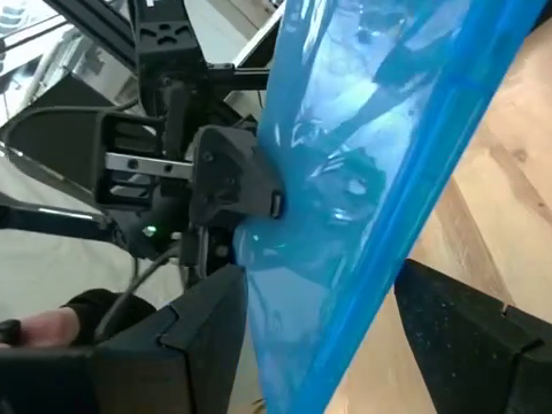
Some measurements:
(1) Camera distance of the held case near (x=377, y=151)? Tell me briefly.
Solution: Estimated at 0.095 meters.
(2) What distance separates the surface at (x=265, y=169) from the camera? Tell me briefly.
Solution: It's about 0.176 meters away.
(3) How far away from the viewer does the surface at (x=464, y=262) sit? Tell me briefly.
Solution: Around 0.277 meters.
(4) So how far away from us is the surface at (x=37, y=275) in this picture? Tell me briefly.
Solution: I'd estimate 2.092 meters.
